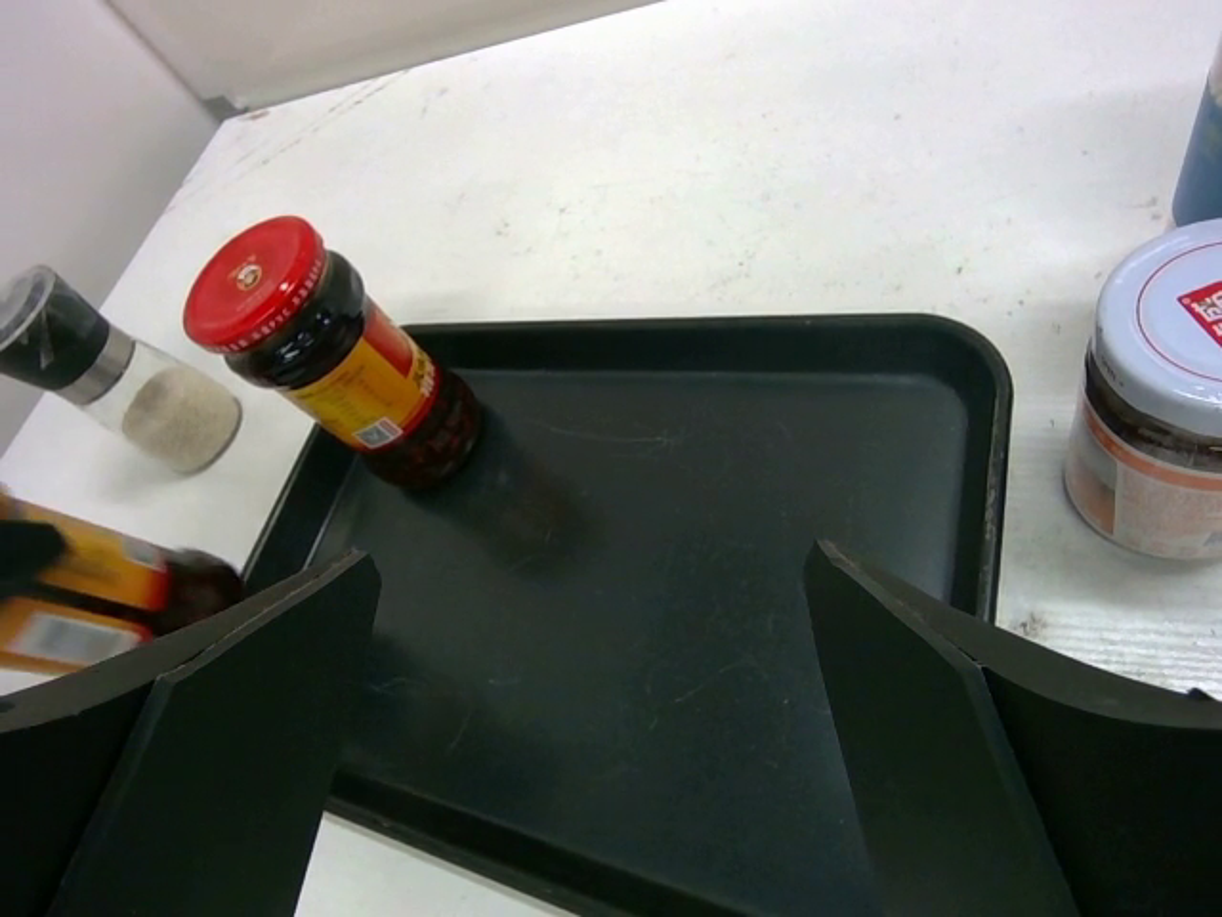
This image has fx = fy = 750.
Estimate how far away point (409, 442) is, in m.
0.357
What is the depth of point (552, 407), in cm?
38.2
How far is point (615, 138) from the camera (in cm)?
47.2
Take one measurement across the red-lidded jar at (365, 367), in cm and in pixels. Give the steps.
True span ~ 14.1 cm
Edge pixels: (214, 254), (470, 447)
Apparent span = sqrt((470 - 214)**2 + (447 - 254)**2) = 321 px
